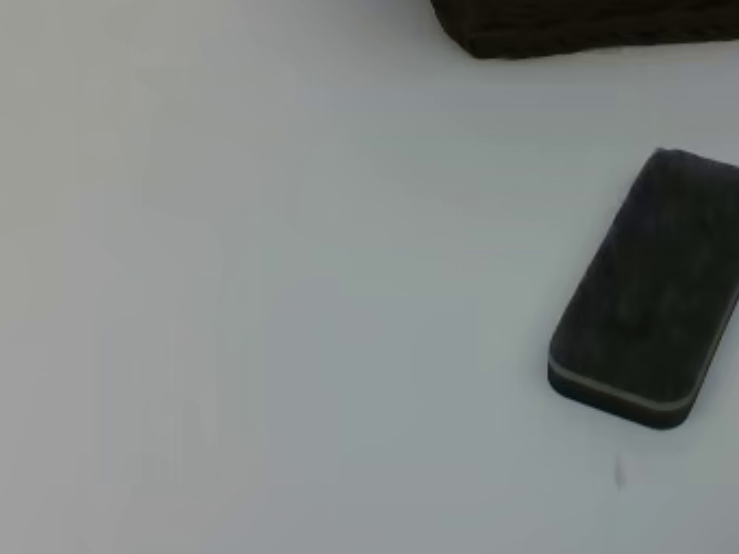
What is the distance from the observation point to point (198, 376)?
18.10 inches

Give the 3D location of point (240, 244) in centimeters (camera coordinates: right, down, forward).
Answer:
(-4.8, -1.2, 49.5)

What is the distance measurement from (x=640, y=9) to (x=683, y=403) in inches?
6.99

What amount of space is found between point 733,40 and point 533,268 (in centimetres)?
14.9

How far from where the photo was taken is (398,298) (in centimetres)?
47.5

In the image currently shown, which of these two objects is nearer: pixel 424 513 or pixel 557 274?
pixel 424 513

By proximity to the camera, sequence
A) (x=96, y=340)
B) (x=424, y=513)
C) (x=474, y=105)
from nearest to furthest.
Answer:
(x=424, y=513) → (x=96, y=340) → (x=474, y=105)

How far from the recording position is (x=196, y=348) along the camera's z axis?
0.467m

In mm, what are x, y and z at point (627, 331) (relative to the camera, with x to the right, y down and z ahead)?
(87, 18, 442)

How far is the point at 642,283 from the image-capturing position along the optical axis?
45.3cm

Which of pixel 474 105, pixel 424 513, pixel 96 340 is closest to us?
pixel 424 513

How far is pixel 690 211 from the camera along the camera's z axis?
18.54 inches

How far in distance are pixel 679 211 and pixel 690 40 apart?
4.23 inches

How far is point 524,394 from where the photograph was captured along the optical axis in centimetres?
44.7

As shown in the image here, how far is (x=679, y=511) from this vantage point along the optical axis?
1.365 feet

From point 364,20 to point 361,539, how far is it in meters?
0.242

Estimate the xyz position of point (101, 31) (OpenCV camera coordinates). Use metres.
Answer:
(-0.111, -0.102, 0.568)

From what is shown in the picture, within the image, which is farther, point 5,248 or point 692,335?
point 5,248

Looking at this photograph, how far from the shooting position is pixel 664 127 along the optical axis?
1.705 ft

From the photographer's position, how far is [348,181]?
511mm

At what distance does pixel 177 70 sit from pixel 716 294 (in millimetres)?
240

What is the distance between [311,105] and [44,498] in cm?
19.1

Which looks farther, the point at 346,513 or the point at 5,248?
the point at 5,248
